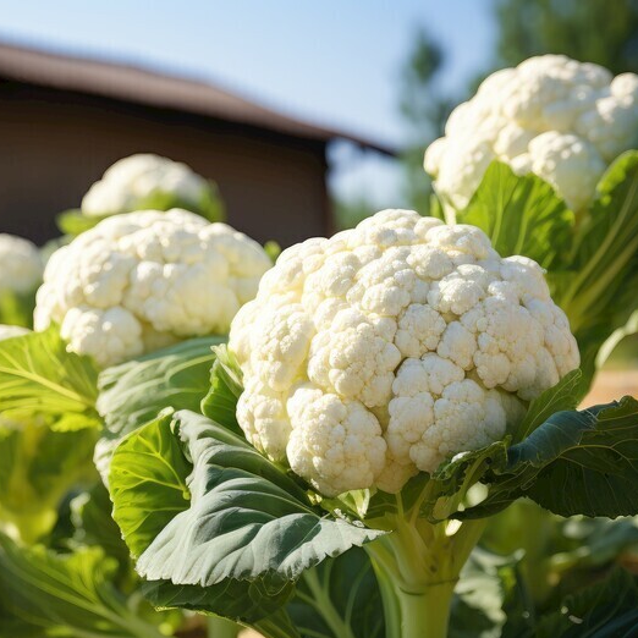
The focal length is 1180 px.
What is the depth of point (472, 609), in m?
0.757
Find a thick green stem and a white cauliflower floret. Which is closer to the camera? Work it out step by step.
Thick green stem: pixel (418, 631), depth ≈ 62.6 cm
White cauliflower floret: pixel (392, 351), depth ≈ 53.7 cm
Comparison: 53.7 < 62.6
Closer to the camera: white cauliflower floret
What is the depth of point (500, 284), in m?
0.556
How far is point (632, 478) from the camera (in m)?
0.543
